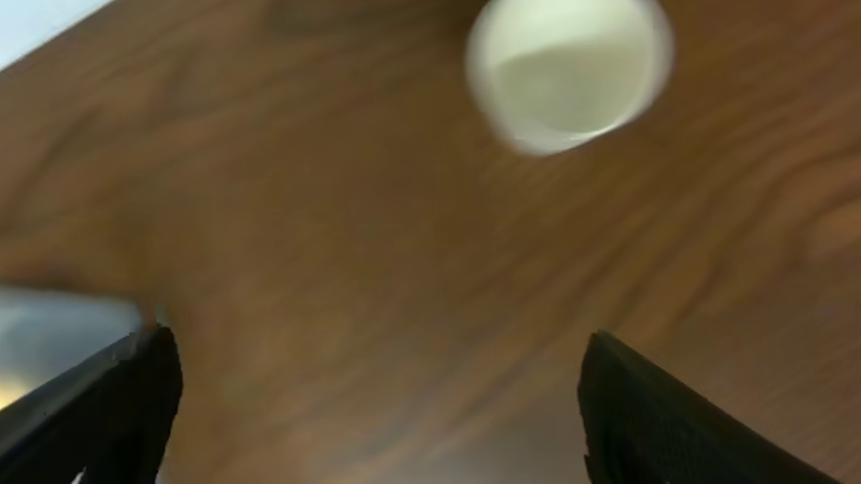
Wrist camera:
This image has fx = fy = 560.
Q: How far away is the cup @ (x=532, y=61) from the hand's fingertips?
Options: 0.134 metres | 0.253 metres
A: 0.253 metres
